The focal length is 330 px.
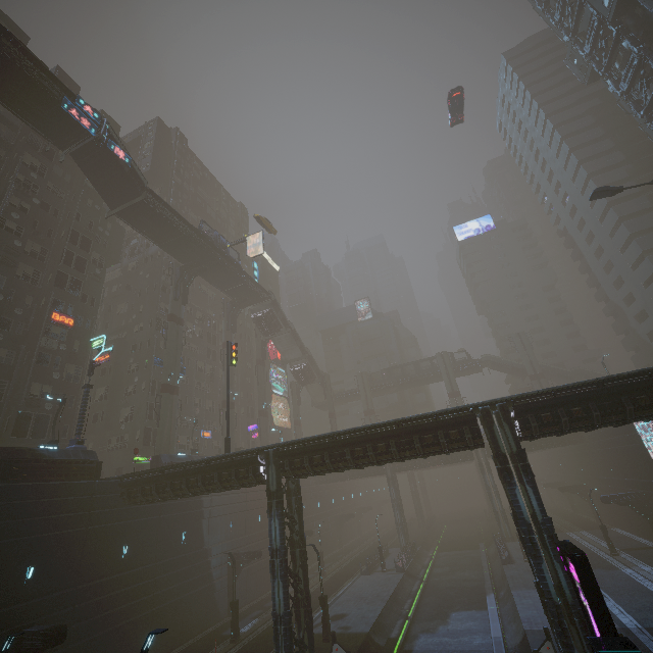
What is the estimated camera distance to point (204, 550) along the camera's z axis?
1172 inches

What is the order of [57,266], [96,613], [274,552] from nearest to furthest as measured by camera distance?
[274,552]
[96,613]
[57,266]

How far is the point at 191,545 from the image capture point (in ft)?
94.7

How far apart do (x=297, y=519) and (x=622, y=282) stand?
5899cm

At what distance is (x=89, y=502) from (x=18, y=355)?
17.7 metres

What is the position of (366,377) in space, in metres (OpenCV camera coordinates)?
(8.39, 10.52, 68.00)

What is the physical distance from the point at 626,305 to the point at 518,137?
137 ft

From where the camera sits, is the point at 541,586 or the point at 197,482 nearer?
the point at 541,586

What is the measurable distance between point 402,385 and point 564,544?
180ft

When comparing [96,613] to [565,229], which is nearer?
[96,613]

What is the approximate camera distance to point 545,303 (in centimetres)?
7425

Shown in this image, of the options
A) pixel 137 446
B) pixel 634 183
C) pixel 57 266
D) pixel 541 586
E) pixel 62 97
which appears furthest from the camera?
pixel 634 183

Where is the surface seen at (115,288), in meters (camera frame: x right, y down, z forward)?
(-33.19, -6.03, 51.44)

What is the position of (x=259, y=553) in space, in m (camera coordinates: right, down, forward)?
(-6.37, 21.64, 31.12)

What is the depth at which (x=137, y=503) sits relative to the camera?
24.1 m

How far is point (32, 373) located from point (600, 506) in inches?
2735

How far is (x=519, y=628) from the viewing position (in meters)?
21.2

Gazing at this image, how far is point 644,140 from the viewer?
164 ft

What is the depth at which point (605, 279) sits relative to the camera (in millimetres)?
53469

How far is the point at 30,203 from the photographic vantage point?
3378 centimetres

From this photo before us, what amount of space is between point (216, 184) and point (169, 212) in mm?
45389

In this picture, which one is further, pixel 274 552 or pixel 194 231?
pixel 194 231

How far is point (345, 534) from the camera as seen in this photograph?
6050cm
